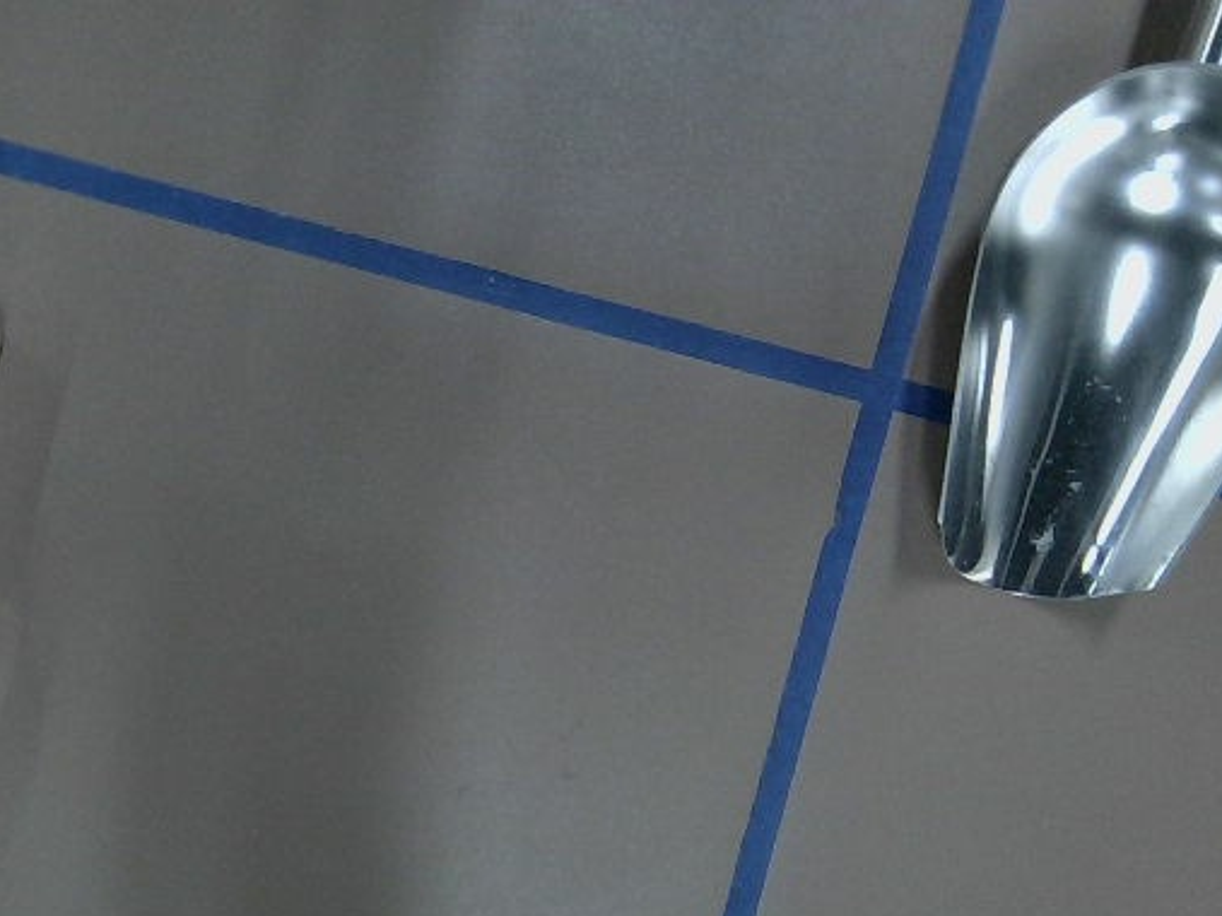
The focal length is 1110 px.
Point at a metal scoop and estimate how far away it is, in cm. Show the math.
Pixel: (1117, 341)
Edges: (1095, 596), (1177, 60)
Size in pixels = √((1177 − 1095)² + (596 − 60)²) = 542 px
Real size ≈ 15.5 cm
Depth = focal length × real size / size in pixels = 1110 × 15.5 / 542 = 31.7 cm
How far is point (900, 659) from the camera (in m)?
0.349
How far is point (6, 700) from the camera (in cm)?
34.2
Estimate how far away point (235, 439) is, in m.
0.341
